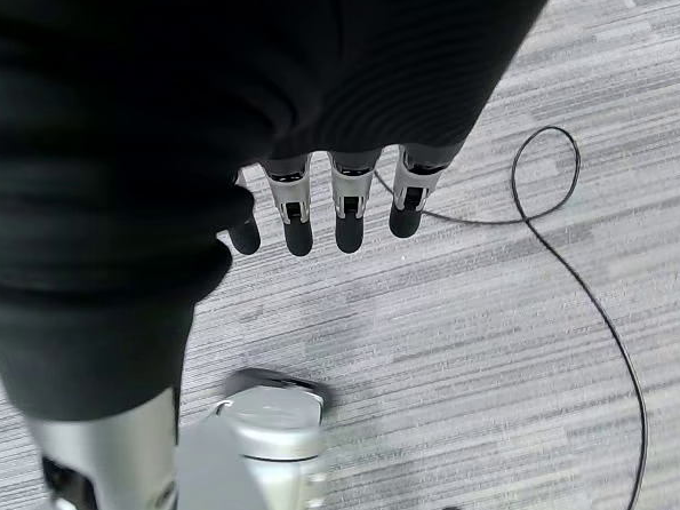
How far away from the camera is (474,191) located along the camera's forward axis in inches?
26.55

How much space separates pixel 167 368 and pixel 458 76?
0.08 metres

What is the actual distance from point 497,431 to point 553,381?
118mm

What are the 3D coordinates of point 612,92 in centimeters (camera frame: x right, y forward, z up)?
(48.5, 69.8, 29.0)

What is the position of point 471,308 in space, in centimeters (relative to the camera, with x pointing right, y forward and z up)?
(21.6, 60.9, -8.9)

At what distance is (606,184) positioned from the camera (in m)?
0.66

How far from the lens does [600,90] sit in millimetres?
701

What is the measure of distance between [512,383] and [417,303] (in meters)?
0.19

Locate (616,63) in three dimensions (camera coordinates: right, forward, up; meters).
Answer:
(0.503, 0.713, 0.348)

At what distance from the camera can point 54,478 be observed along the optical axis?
0.08 m

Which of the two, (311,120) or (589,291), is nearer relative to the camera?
(311,120)

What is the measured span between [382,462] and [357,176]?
0.56 meters

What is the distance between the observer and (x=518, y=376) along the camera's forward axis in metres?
0.58

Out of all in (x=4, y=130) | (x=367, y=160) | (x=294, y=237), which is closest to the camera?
(x=4, y=130)

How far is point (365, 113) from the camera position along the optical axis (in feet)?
0.25

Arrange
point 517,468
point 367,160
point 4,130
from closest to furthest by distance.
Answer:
point 4,130
point 367,160
point 517,468

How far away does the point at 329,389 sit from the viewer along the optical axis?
587 millimetres

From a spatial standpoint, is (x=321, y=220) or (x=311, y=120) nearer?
(x=311, y=120)

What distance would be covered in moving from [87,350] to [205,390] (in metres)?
0.61

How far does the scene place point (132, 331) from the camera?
61 millimetres

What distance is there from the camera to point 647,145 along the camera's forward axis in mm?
666

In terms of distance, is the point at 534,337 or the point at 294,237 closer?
the point at 294,237

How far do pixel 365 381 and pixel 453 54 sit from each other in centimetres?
57.5
